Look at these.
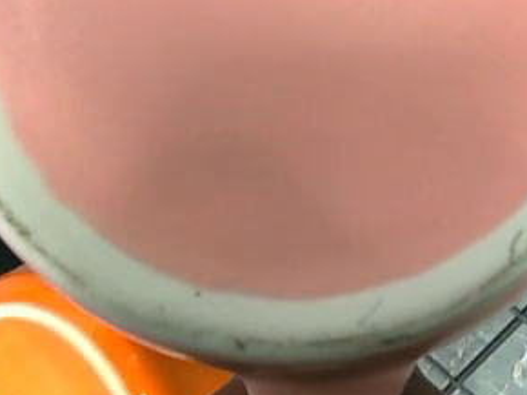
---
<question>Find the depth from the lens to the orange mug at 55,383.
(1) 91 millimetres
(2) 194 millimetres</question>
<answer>2</answer>
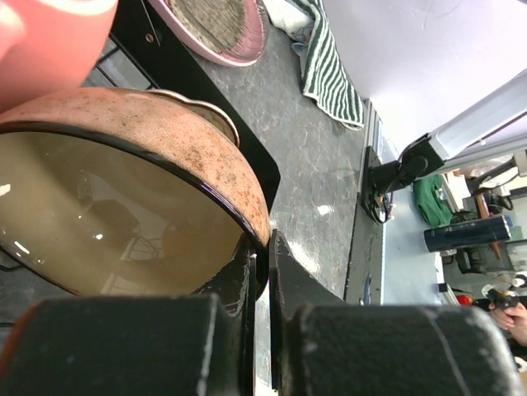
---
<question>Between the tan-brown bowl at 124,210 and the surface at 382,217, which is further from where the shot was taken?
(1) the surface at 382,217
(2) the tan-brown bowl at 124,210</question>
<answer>1</answer>
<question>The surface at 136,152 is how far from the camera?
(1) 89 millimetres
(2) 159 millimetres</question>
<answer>1</answer>
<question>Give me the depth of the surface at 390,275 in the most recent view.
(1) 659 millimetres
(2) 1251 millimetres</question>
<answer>1</answer>
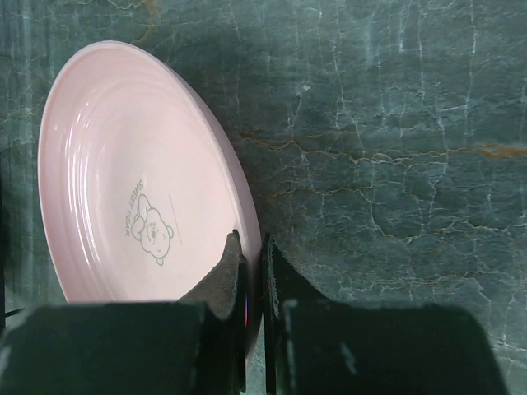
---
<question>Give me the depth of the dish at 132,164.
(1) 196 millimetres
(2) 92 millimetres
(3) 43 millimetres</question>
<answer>1</answer>
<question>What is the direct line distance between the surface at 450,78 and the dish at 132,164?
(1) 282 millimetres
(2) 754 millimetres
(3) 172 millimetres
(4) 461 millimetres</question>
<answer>3</answer>
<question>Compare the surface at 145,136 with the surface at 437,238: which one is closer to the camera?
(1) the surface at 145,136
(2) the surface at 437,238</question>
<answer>2</answer>
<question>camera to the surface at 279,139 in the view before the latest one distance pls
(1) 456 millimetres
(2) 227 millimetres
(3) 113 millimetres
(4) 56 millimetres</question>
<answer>1</answer>
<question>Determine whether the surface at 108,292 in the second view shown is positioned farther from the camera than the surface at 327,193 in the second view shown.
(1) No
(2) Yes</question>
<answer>1</answer>
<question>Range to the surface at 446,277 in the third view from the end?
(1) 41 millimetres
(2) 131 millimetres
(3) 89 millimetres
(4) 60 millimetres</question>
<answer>4</answer>
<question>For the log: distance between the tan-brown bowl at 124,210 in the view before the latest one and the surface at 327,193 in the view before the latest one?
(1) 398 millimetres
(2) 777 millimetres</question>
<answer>1</answer>
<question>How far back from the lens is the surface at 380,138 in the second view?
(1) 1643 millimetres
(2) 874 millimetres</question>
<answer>2</answer>
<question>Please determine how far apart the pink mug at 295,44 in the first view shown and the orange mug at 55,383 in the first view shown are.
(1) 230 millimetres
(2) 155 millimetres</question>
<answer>2</answer>
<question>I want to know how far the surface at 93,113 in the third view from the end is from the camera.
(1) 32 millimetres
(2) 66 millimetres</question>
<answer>2</answer>
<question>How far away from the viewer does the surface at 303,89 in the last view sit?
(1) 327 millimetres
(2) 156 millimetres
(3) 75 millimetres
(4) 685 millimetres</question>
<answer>2</answer>
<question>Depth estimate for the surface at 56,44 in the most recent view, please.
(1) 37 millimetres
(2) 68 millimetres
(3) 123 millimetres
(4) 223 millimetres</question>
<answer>4</answer>
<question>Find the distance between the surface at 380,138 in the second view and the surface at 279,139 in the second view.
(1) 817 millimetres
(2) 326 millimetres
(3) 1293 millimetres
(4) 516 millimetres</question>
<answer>4</answer>
